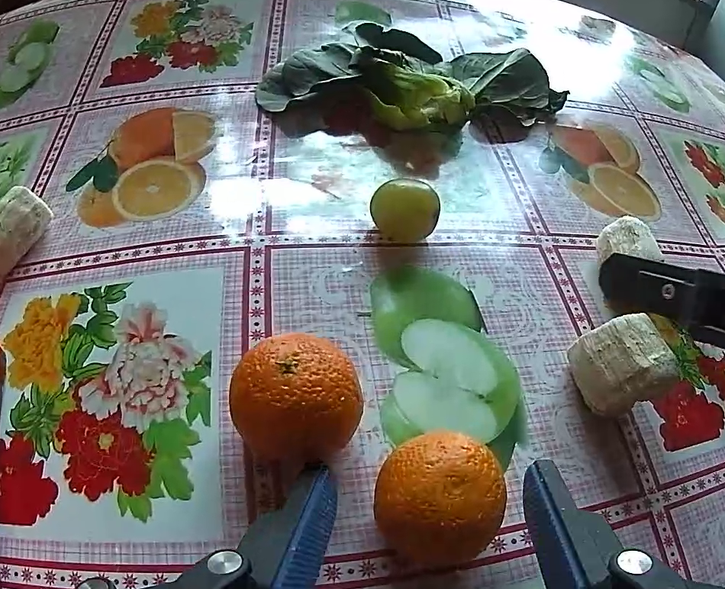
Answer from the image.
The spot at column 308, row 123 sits 8.4 inches from the camera.
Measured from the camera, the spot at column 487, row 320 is 6.0 inches away.
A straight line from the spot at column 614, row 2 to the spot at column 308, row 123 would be 54.6 inches long.
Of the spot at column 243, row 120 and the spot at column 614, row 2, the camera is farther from the spot at column 614, row 2.
